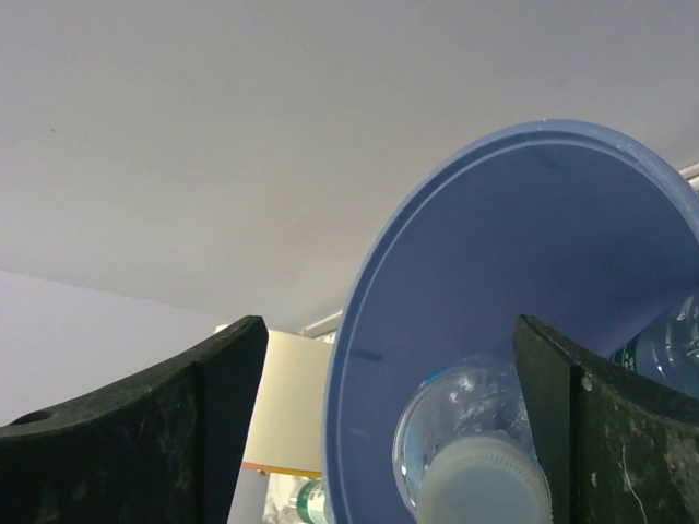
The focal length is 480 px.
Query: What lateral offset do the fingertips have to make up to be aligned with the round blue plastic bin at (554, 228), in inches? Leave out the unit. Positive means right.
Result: 3.9
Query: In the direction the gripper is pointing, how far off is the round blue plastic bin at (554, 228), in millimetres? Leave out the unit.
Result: 126
